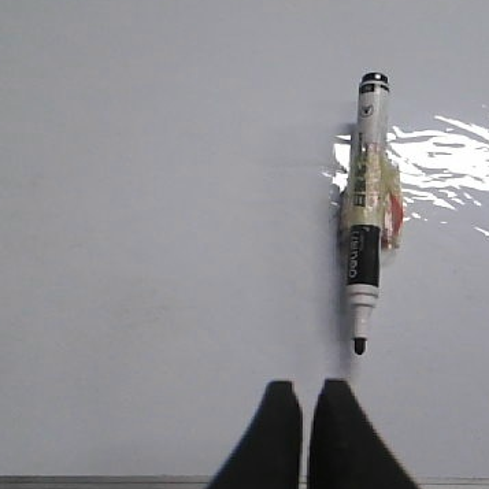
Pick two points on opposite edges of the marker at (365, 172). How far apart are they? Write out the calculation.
Real span ≈ 13.3 cm
Edges: (358, 354), (370, 73)
Span in pixels = √((370 − 358)² + (354 − 73)²) = 281 px
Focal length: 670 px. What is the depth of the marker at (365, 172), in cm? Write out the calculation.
Depth = focal length × real span / span in pixels = 670 × 13.3 / 281 = 31.7 cm
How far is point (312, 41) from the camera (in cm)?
36.9
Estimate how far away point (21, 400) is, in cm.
29.3
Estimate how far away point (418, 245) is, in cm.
32.6
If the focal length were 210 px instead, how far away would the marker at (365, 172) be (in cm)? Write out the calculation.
Depth = focal length × real span / span in pixels = 210 × 13.3 / 281 = 9.9 cm
